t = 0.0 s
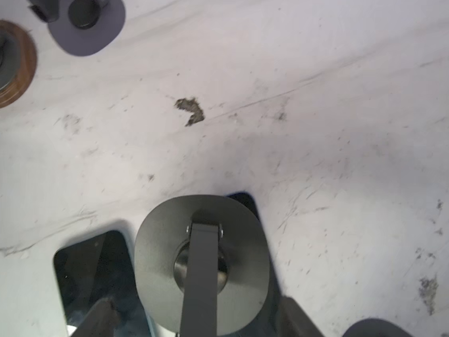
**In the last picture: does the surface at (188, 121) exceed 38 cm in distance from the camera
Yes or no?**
No

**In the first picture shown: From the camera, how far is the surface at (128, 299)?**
The surface at (128, 299) appears at a camera distance of 22.8 cm.

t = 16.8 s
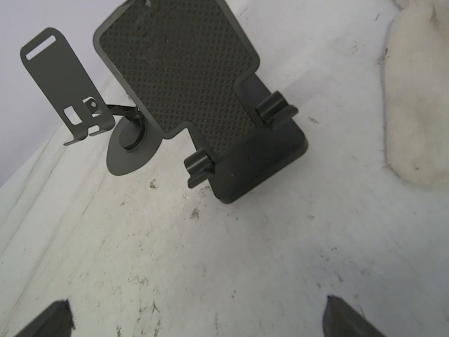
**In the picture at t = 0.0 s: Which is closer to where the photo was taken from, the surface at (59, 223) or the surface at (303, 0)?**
Depth-wise, of the surface at (59, 223) and the surface at (303, 0), the nearer is the surface at (59, 223).

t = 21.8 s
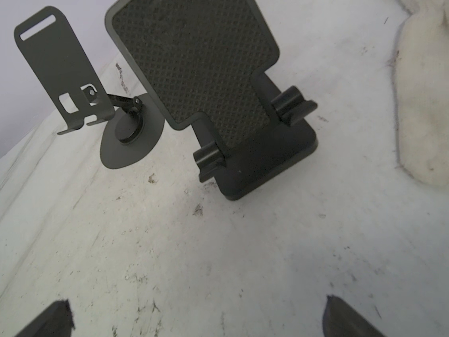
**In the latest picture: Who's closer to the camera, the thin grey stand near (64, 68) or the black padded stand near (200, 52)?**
For the thin grey stand near (64, 68) versus the black padded stand near (200, 52), closer to the camera is the black padded stand.

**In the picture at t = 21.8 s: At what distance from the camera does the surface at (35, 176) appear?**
The surface at (35, 176) has a depth from the camera of 30.4 cm.

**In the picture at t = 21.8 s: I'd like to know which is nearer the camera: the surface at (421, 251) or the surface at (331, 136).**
Weighing the surface at (421, 251) against the surface at (331, 136) for camera distance, the nearer is the surface at (421, 251).

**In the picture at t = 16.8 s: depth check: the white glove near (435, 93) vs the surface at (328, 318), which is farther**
Ranking the white glove near (435, 93) and the surface at (328, 318) by depth, the farther comes out as the white glove near (435, 93).

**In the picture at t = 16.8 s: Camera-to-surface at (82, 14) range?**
The surface at (82, 14) sits 33.4 cm from the camera.

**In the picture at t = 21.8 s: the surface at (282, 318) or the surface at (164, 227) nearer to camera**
Looking at the surface at (282, 318) and the surface at (164, 227), the camera sits closer to the surface at (282, 318).

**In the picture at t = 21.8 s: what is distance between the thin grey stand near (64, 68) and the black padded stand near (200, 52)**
A string stretched from the thin grey stand near (64, 68) to the black padded stand near (200, 52) would measure 12.8 cm.

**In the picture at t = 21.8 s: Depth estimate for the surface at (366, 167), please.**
The camera is separated from the surface at (366, 167) by 16.2 cm.

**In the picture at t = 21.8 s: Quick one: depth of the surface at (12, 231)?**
The camera is separated from the surface at (12, 231) by 27.6 cm.

